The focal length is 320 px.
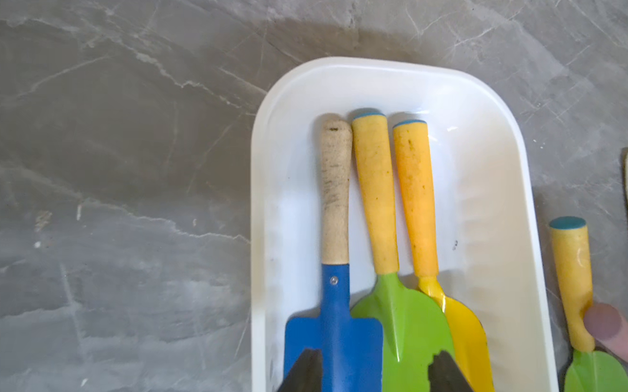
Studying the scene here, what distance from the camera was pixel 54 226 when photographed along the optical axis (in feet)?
0.668

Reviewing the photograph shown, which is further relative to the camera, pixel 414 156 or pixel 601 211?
pixel 601 211

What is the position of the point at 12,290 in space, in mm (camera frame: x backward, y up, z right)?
(-197, -46, -153)

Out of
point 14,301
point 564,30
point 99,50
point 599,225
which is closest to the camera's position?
point 14,301

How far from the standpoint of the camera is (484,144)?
20.4 cm

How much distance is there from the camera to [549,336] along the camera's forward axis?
165 millimetres

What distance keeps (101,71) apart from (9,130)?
0.179 feet

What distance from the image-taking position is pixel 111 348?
19.9 cm

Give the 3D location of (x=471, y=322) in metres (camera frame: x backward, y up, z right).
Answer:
(-0.194, -0.077, 0.103)

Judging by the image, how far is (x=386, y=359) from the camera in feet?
0.662

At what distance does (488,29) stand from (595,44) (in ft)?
0.464

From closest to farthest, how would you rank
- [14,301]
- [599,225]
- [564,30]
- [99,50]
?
1. [14,301]
2. [99,50]
3. [599,225]
4. [564,30]

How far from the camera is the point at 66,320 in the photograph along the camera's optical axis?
198 millimetres

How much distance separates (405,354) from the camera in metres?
0.201

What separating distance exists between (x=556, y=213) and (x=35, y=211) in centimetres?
37.1

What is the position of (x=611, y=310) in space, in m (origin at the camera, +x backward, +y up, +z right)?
(-0.200, -0.079, 0.217)

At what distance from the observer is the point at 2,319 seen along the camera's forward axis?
0.639 ft

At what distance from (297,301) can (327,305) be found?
22 mm

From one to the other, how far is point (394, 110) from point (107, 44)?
0.184 m

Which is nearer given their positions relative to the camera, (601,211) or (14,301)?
(14,301)

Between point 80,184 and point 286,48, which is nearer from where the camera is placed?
point 80,184

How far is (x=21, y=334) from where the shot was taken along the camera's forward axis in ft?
0.639

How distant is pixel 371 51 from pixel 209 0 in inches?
4.73
